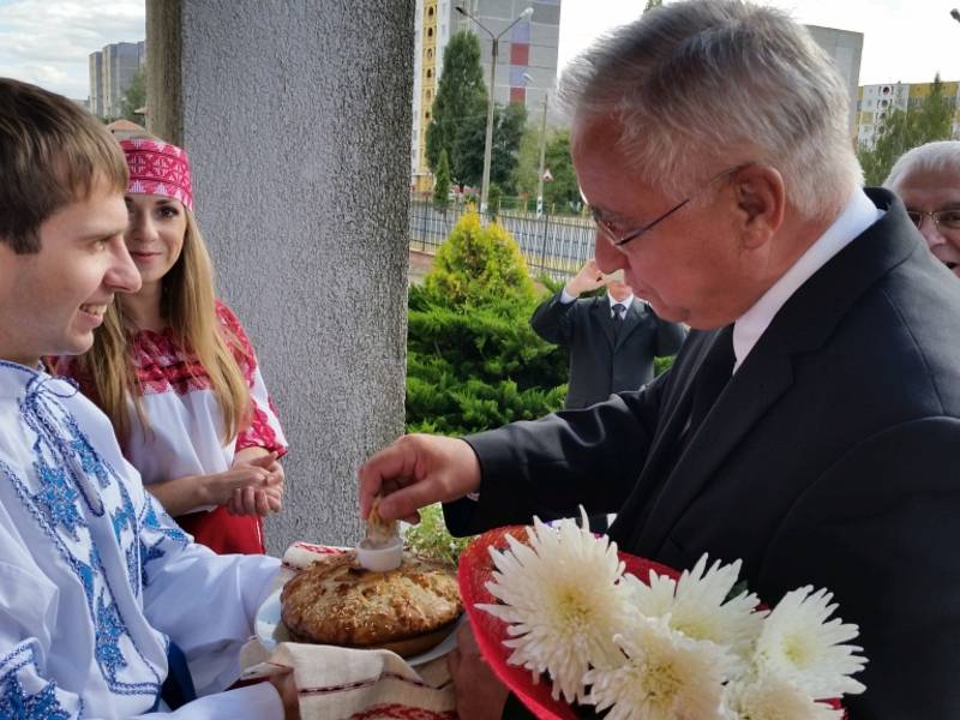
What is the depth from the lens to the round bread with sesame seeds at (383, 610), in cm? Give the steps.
Edges: (283, 587), (461, 614)
Physical span parallel to the image plane ≈ 31.1 cm
Span in the image = √((461 - 283)² + (614 - 587)²) = 180 px
Focal length ≈ 880 px
Distance from the camera = focal length · physical span / span in the image = 880 · 31.1 / 180 = 152.0 cm
